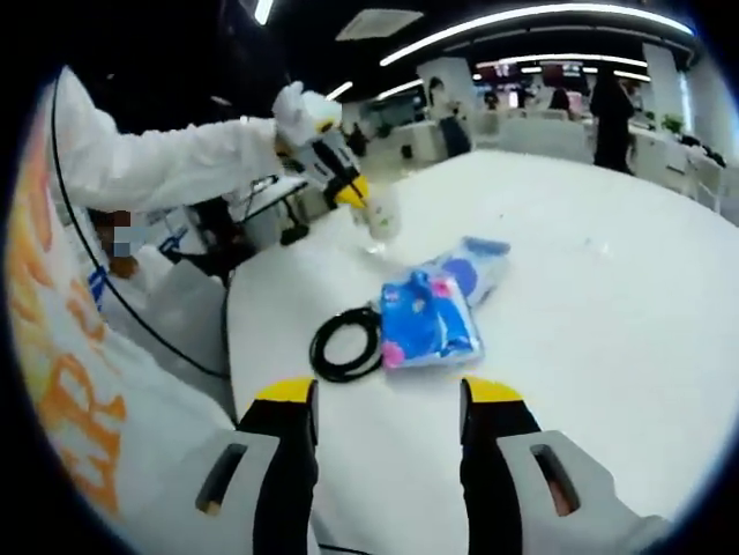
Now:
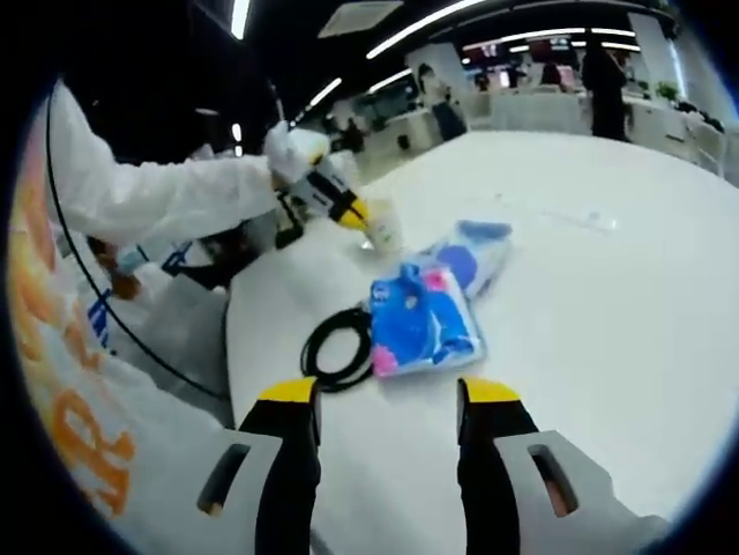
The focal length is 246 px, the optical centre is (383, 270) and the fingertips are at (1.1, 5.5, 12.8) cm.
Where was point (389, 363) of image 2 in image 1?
[398, 356]
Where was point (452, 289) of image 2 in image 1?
[455, 296]
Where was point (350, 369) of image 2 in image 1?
[358, 361]
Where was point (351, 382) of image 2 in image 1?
[359, 373]
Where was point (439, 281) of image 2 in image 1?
[444, 288]
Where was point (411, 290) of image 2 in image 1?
[420, 294]
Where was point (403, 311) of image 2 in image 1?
[411, 312]
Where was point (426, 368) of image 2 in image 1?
[433, 361]
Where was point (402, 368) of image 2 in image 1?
[409, 361]
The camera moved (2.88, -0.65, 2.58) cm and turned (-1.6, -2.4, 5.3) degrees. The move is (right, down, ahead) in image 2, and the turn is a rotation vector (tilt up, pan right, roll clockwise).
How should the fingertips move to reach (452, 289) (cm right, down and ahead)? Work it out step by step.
In image 1: (455, 296)
Lens distortion: too large to triangulate
Estimated depth ≈ 27.2 cm
Right of the camera ≈ 7.8 cm
Down from the camera ≈ 2.2 cm
Offset = (right, down, depth) − fingertips = (7.8, 2.2, 27.2) − (1.1, 5.5, 12.8) = (6.7, -3.3, 14.4) cm
Between the fingers? no
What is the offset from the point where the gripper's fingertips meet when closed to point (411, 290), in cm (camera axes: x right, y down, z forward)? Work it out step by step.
In image 1: (420, 294)
Lens distortion: small
Corrected for the turn = (420, 294) rotated by (1.6, 2.4, -5.3) degrees = (432, 283)
Parallax in x = 432 − 411 = 21 px
Pixels from centre = 432 − 383 = 49 px
Depth = (focal length × move right − pixels from centre × move ahead) / parallax = (246 × 2.88 − 49 × 2.58) / 21 = (708.48 − 126.42) / 21 = 582.06 / 21 = 27.7 cm
Right of the camera = (x − centre x) × depth / focal length = (411 − 383) × 27.7 / 246 = 3.2 cm
Down from the camera = (y − centre y) × depth / focal length = (290 − 270) × 27.7 / 246 = 2.3 cm
Offset = (right, down, depth) − fingertips = (3.2, 2.3, 27.7) − (1.1, 5.5, 12.8) = (2.1, -3.2, 14.9) cm
Between the fingers? no
